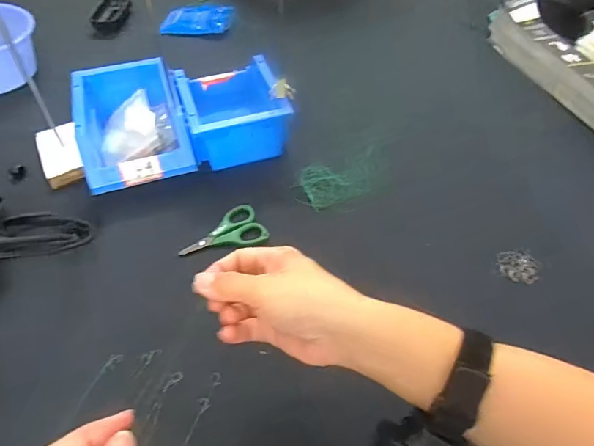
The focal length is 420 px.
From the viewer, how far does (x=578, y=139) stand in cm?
63.4

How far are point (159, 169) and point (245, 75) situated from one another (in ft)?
0.698

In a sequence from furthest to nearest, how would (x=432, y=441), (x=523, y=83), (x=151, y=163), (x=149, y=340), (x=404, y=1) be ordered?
(x=404, y=1)
(x=523, y=83)
(x=149, y=340)
(x=151, y=163)
(x=432, y=441)

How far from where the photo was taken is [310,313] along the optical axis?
274mm

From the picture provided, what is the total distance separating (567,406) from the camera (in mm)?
250

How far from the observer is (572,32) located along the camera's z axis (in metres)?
0.784

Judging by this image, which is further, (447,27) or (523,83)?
(447,27)

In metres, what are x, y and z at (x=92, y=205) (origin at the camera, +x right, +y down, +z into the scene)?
(-0.260, -0.023, 0.537)

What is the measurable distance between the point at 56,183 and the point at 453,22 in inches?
31.63

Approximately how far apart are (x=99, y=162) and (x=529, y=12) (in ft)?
2.416

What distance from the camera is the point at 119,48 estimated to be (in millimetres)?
827

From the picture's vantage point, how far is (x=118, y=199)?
558mm

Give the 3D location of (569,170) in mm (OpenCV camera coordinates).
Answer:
(427, -82, 653)

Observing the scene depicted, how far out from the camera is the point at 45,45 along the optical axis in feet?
2.423

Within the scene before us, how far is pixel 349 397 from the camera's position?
0.368 meters

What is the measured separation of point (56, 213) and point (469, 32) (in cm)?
80.2

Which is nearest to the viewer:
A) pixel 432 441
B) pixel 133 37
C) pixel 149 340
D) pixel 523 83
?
pixel 432 441

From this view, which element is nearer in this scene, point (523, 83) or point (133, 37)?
point (523, 83)

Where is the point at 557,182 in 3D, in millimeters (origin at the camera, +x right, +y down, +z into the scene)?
(425, -66, 680)

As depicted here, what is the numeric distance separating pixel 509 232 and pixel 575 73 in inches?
11.79

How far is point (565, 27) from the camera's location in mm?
796

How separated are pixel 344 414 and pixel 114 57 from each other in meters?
0.774
